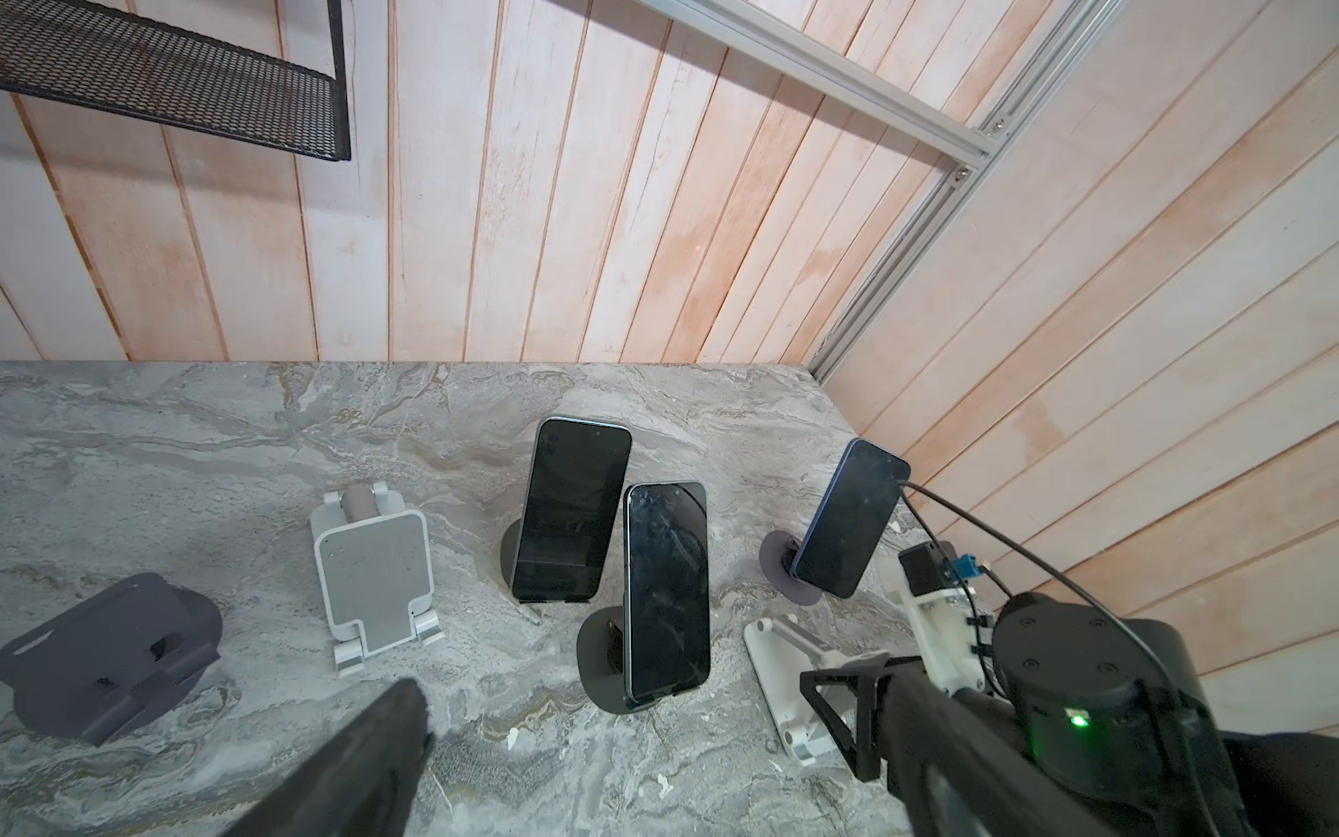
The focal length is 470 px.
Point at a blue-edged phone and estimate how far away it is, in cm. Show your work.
Position in the image: (858, 503)
Edge pixels: (818, 587), (883, 450)
Apparent size = sqrt((883 - 818)^2 + (587 - 450)^2) = 152 px
Real size: about 14.4 cm
Depth = focal length * real size / apparent size = 470 * 14.4 / 152 = 44.5 cm
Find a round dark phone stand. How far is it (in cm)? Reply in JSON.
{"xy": [602, 629], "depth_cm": 41.0}
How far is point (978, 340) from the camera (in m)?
0.684
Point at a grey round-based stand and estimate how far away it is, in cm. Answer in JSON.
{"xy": [778, 547], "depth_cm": 54.9}
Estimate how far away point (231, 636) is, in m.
0.314
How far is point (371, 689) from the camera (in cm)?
32.4
